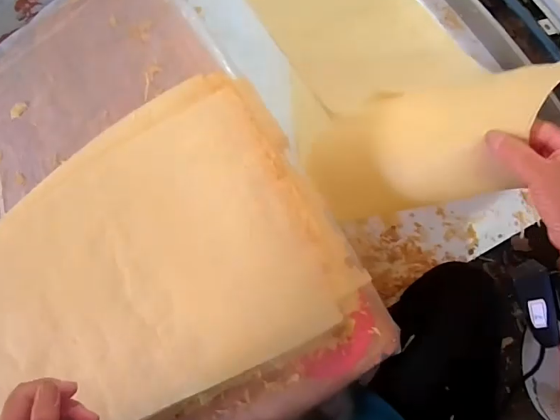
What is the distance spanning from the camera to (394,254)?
611 mm

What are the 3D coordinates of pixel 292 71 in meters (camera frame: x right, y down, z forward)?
(0.017, -0.230, 0.700)

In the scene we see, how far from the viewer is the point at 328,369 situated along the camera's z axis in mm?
453

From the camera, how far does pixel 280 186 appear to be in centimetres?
40.1

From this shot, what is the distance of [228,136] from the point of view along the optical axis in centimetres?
42.0

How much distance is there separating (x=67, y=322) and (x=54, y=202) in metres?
0.131

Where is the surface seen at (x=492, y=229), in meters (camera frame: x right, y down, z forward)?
(0.313, 0.020, 0.596)

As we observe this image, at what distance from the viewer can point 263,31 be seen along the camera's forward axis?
28.93 inches

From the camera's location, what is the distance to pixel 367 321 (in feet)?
1.514

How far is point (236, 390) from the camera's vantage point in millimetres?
458

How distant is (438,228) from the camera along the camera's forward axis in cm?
61.6

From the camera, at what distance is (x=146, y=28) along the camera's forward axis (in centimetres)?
59.8

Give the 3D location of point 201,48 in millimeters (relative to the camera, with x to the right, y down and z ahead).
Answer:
(-110, -227, 573)
